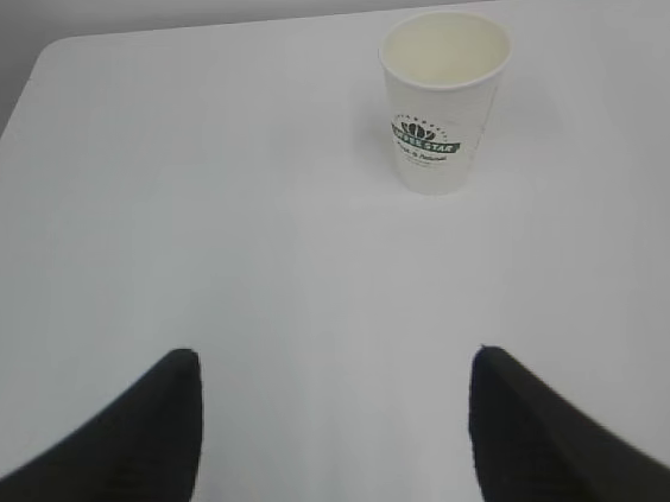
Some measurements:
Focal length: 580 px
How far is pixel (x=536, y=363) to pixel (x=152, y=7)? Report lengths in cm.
~55.6 cm.
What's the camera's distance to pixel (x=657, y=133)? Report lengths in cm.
~49.7 cm.
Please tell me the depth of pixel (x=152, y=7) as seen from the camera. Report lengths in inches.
~25.8 in.
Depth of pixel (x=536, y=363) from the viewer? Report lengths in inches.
~15.0 in.
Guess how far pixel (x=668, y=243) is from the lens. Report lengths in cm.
~42.9 cm.
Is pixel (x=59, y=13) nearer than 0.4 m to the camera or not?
No.
